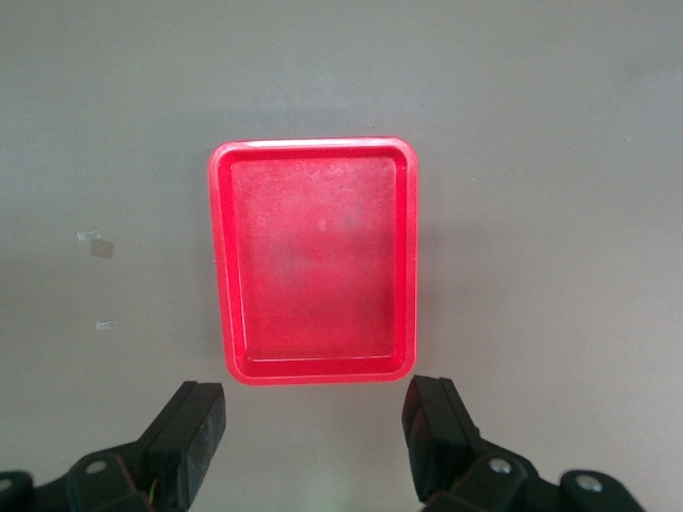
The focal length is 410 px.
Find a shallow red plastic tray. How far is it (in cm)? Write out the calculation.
Location: (314, 218)
Endpoints: (311, 140), (318, 382)
Size in the image = sqrt((318 - 311)^2 + (382 - 140)^2) = 242 px
Real size ≈ 32.6 cm
Distance from the camera = focal length * real size / size in the image = 410 * 32.6 / 242 = 55.2 cm
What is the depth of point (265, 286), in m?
0.58
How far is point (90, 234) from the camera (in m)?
0.56
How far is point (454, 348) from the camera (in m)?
0.60
